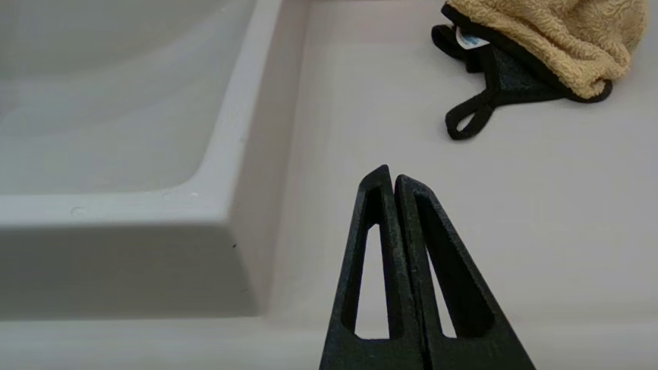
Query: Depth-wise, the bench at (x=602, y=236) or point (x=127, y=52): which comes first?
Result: the bench at (x=602, y=236)
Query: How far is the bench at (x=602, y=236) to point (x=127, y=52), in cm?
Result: approximately 38.5cm
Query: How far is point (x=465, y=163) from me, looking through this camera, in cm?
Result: approximately 27.0cm
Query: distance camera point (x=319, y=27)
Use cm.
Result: approximately 39.6cm
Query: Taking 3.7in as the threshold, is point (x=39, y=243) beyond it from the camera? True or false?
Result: true
